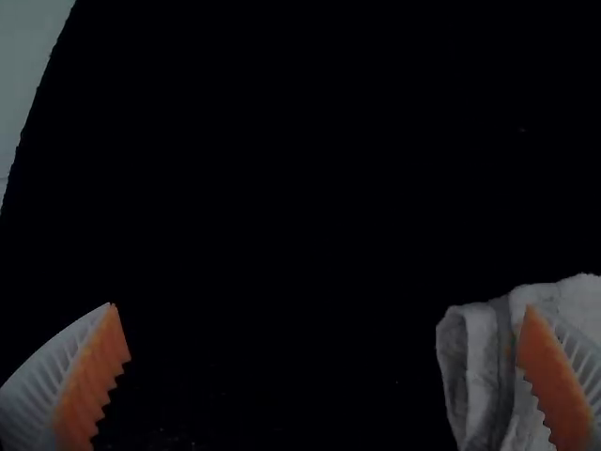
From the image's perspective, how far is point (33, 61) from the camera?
345mm

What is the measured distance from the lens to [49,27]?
36.4 centimetres

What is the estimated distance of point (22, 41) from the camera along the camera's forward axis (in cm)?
36.0

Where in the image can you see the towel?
[484, 376]

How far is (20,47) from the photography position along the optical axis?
14.07 inches

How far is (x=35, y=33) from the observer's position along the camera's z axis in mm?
364

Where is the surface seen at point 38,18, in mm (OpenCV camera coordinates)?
(-277, -207, 374)

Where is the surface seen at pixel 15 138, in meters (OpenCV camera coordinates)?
(-0.231, -0.071, 0.309)

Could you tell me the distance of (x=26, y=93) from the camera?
32.9cm

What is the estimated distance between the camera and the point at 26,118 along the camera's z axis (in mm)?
316

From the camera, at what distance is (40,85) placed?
12.57 inches

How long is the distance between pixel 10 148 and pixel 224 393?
242 mm
